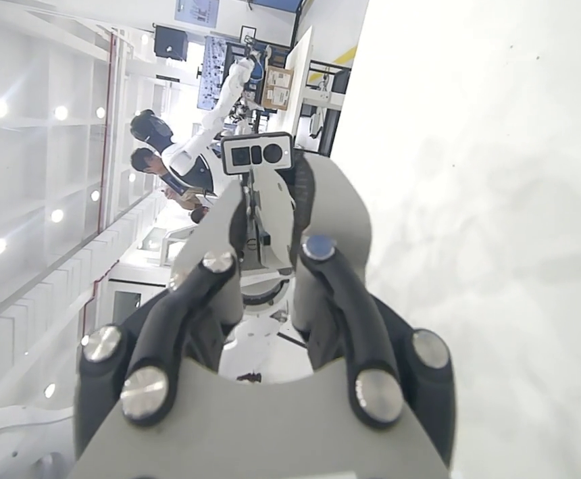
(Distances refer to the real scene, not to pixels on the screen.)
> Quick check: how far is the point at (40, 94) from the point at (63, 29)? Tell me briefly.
Somewhere around 0.820 metres.
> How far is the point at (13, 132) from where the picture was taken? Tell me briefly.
Roughly 3.011 metres.
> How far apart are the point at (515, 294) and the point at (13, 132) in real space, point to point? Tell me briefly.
approx 4.335 metres
